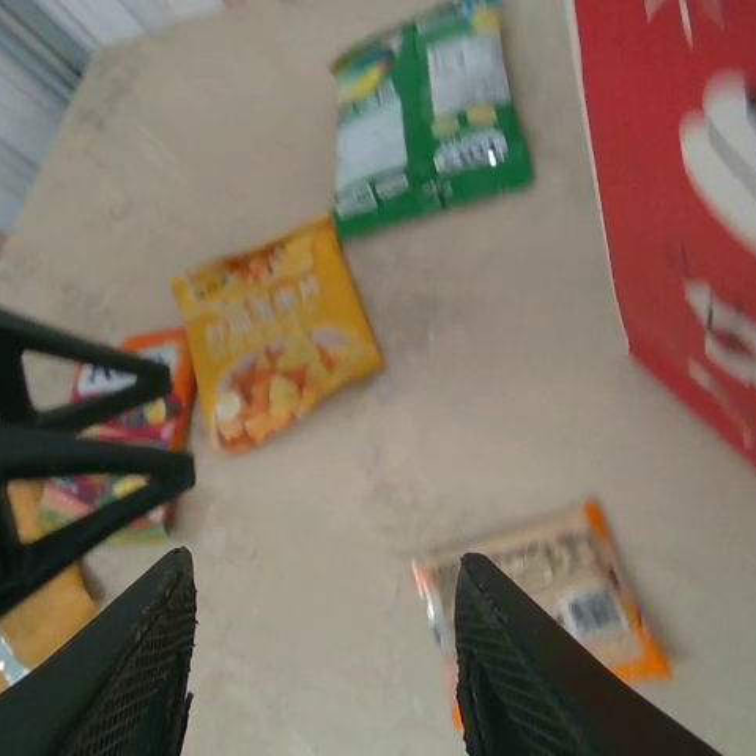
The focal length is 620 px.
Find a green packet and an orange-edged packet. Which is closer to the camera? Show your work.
Green packet: at (432, 140), depth: about 40.2 cm
Orange-edged packet: at (563, 559), depth: about 28.4 cm
Comparison: 28.4 < 40.2
Answer: orange-edged packet
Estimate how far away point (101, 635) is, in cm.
7.0
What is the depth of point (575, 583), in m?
0.278
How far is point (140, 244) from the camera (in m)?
0.574
